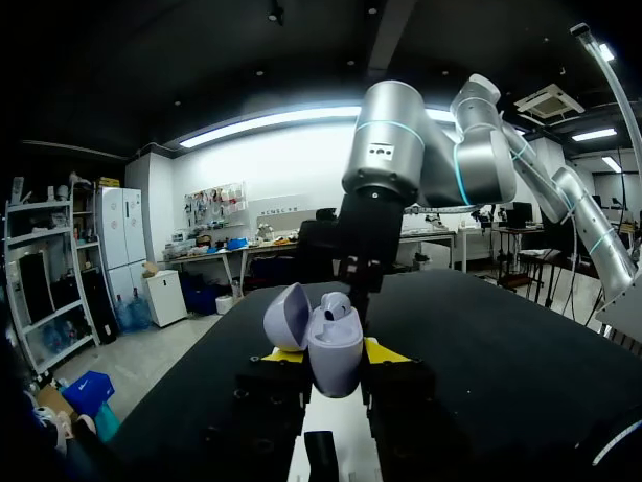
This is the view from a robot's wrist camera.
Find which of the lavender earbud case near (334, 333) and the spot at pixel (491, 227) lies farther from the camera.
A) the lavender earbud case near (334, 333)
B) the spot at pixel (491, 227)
B)
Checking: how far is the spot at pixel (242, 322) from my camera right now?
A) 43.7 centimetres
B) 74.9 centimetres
A)
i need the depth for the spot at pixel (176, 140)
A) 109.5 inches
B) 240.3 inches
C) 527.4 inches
A)
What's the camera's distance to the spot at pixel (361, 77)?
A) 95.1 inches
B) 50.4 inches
A)
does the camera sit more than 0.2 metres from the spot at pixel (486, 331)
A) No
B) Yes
B)
